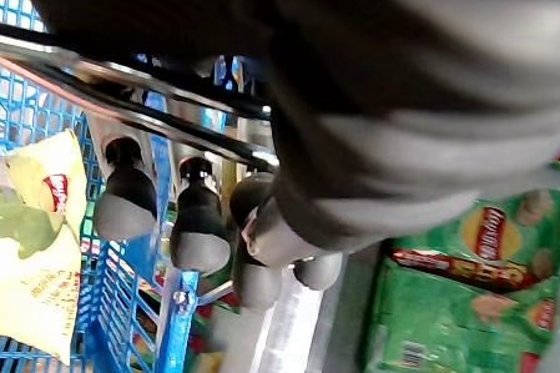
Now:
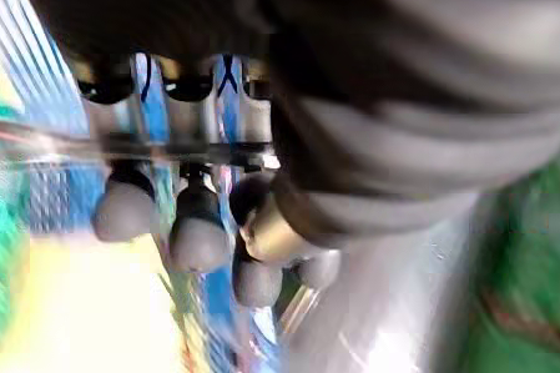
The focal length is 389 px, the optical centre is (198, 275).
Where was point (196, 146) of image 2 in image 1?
moved
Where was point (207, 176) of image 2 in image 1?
on the gripper
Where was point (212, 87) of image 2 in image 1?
on the gripper
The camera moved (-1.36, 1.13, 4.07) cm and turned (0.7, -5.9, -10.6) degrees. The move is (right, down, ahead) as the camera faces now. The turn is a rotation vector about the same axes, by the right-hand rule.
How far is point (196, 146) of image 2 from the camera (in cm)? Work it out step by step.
Match in image 1: it moved, so can't triangulate
Depth ≈ 12.2 cm
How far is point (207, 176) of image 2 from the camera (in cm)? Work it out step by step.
Match in image 1: it moves with the camera, so can't triangulate
Depth ≈ 13.8 cm
